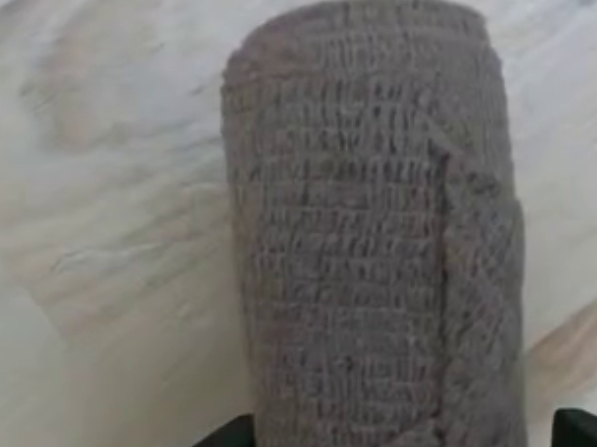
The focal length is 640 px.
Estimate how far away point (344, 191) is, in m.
0.080
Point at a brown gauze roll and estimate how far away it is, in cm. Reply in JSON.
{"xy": [378, 295], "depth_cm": 8.1}
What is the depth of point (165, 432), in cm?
12.6
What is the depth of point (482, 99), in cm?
8.3
